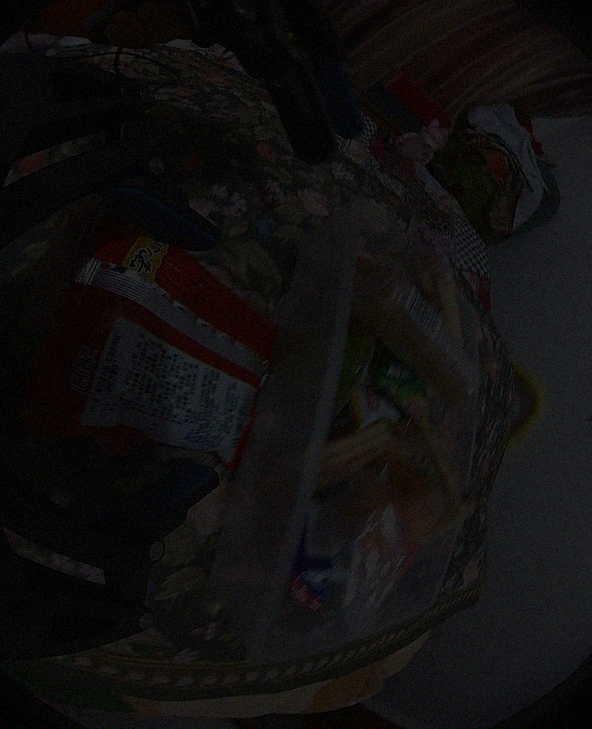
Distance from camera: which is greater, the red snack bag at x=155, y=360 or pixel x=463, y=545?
Pixel x=463, y=545.

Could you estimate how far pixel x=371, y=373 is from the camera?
17.3 centimeters.

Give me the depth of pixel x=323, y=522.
13.0 centimeters.

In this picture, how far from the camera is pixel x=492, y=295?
119.5 centimeters.

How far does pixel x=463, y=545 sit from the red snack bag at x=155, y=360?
47.6 centimeters.

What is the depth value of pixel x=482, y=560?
31.4 centimeters.

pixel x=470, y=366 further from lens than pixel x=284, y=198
No.

